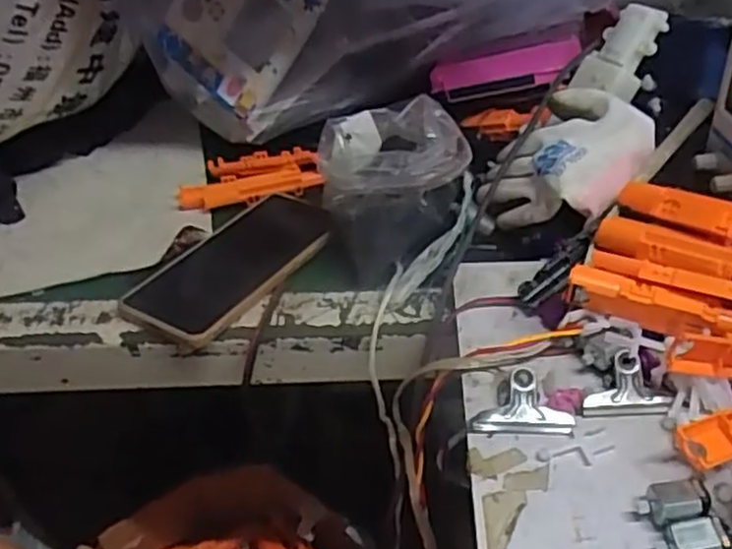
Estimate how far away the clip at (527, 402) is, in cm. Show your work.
Opposite edges: (468, 425), (575, 425)
True size ~ 5.9 cm
Apparent size = 575 - 468 = 107 px
Focal length ~ 740 px
Depth = focal length * true size / apparent size = 740 * 5.9 / 107 = 40.8 cm
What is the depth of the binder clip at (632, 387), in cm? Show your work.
Opposite edges: (582, 400), (672, 400)
True size ~ 5.1 cm
Apparent size = 672 - 582 = 90 px
Depth = focal length * true size / apparent size = 740 * 5.1 / 90 = 41.9 cm
